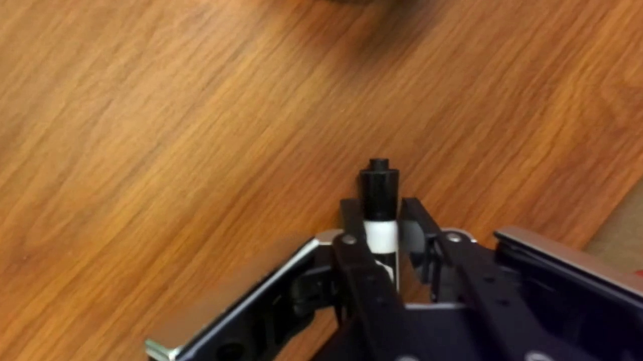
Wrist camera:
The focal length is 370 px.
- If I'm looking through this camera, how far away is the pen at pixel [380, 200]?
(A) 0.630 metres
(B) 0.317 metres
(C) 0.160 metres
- (C)
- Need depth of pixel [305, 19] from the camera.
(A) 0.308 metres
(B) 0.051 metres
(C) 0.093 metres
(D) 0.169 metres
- (D)
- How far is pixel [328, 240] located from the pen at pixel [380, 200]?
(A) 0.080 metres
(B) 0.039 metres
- (B)
